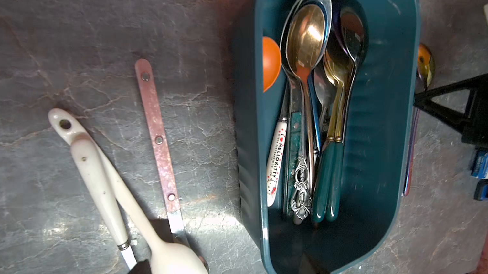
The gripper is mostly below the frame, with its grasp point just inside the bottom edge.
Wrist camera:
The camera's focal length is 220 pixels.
Fingertip proximity: the cream-handled metal spoon at (x=97, y=173) or the storage box at (x=389, y=122)?
1: the storage box
2: the cream-handled metal spoon
Answer:
2: the cream-handled metal spoon
